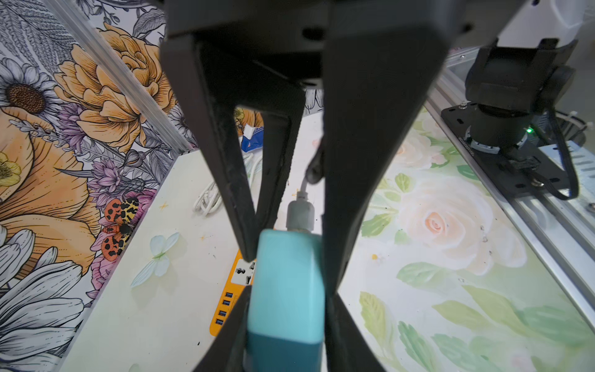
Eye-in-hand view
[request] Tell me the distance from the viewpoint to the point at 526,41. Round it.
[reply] Roughly 22 cm.
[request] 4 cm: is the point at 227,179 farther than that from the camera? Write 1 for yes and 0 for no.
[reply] 1
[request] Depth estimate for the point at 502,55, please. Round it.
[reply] Roughly 24 cm.
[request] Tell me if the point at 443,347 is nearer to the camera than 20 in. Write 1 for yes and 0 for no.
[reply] 1
